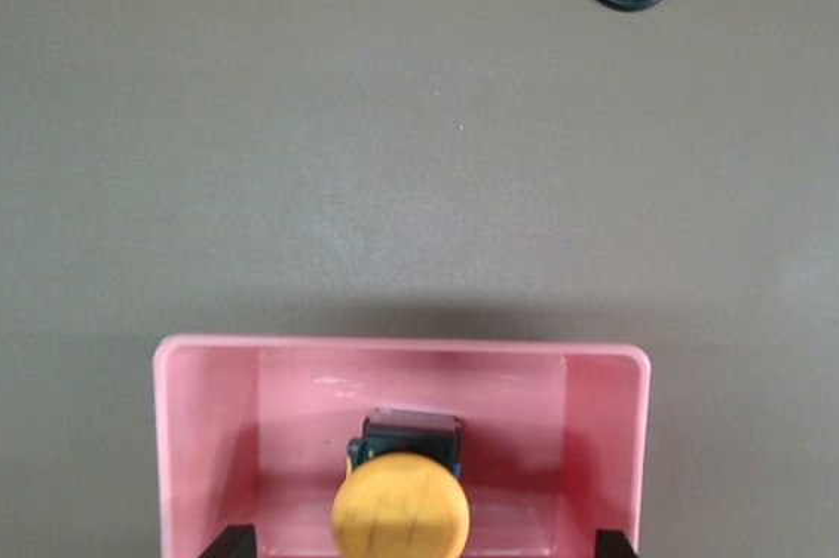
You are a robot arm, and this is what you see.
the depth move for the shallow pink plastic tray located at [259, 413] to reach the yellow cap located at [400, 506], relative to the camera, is closer
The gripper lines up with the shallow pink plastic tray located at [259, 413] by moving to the left.
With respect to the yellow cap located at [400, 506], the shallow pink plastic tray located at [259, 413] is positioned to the left in the frame.
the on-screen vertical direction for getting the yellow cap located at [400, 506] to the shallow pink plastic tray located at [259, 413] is up
